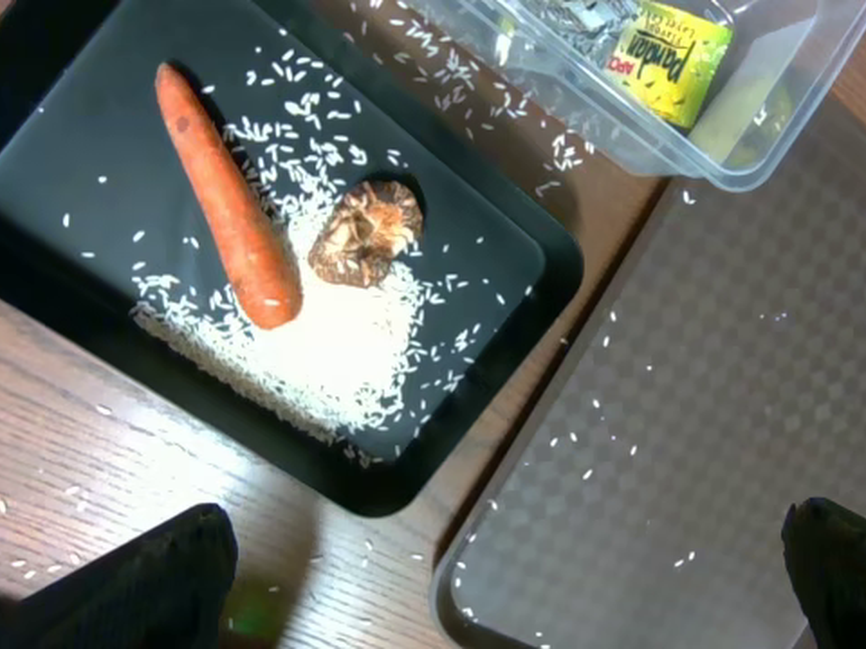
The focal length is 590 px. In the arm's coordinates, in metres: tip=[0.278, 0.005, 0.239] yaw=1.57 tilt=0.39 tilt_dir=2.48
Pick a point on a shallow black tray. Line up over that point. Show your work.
Shallow black tray: pixel (44, 114)
Spot straight below the gripper: (401, 319)
Gap right in the image ≈ -0.168 m
Gap up in the image ≈ 0.102 m
Image right, in the arm's axes = (cos(yaw), sin(yaw)) = (cos(1.57), sin(1.57)) = (0.001, 1.000)
Image up, in the arm's axes = (-sin(yaw), cos(yaw)) = (-1.000, 0.001)
Move = gap right · image right + gap up · image up = -0.168 · (0.001, 1.000) + 0.102 · (-1.000, 0.001) = (-0.102, -0.168) m
Goal = tip + move = (0.278, 0.005) + (-0.102, -0.168) = (0.176, -0.163) m
Length of the move = √((-0.102)² + (-0.168)²) = 0.197 m
Lined up before moving (within 0.02 m)? 0.197 ≥ 0.02, so no
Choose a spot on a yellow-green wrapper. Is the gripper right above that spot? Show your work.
Yellow-green wrapper: pixel (673, 45)
Spot straight below the gripper: (401, 319)
Gap right in the image ≈ 0.150 m
Gap up in the image ≈ 0.154 m
Image right, in the arm's axes = (cos(yaw), sin(yaw)) = (cos(1.57), sin(1.57)) = (0.001, 1.000)
Image up, in the arm's axes = (-sin(yaw), cos(yaw)) = (-1.000, 0.001)
Move = gap right · image right + gap up · image up = 0.150 · (0.001, 1.000) + 0.154 · (-1.000, 0.001) = (-0.154, 0.150) m
Goal = tip + move = (0.278, 0.005) + (-0.154, 0.150) = (0.124, 0.155) m
Length of the move = √((-0.154)² + 0.150²) = 0.215 m
Lined up (within 0.02 m)? 0.215 ≥ 0.02, so no
